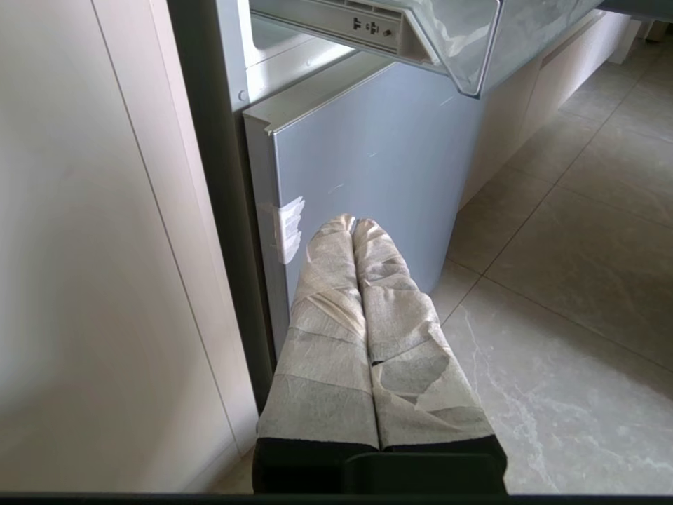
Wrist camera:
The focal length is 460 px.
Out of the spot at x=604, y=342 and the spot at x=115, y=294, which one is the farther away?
I'd go with the spot at x=604, y=342.
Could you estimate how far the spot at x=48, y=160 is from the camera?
About 14 inches.
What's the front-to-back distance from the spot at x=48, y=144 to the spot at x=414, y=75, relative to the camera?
That's about 11 inches.
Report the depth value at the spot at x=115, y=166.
That's 16 inches.
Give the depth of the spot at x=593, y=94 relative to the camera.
Around 86 inches.
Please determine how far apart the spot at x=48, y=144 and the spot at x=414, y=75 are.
roughly 18 inches
